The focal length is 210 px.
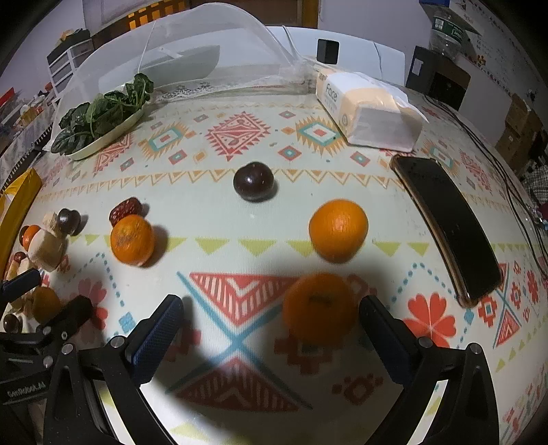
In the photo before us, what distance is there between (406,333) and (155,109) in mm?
432

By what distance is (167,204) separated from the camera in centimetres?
15.8

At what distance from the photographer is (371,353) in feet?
0.321

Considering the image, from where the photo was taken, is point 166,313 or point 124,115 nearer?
point 166,313

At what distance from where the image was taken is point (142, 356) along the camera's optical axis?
0.061 meters

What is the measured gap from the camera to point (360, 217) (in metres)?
0.107

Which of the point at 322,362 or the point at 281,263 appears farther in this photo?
the point at 281,263

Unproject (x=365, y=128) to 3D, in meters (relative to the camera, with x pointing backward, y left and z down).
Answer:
(-0.177, -0.096, -0.109)

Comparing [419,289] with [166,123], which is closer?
[419,289]

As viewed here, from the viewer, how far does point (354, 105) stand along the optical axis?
0.160 m

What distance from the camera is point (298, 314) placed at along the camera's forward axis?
87 mm

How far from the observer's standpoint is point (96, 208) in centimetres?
15.9

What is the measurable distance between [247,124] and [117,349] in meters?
0.247

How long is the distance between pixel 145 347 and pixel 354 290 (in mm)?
116

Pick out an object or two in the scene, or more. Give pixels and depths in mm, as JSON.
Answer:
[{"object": "orange", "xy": [320, 308], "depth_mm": 85}, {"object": "tissue pack", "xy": [366, 109], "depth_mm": 158}, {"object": "plum", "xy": [253, 184], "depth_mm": 142}, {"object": "black phone", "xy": [449, 223], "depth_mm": 131}]

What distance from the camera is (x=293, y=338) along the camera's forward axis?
10.5 cm

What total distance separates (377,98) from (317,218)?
15.4cm

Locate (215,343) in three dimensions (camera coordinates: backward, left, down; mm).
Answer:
(-104, 31, 60)
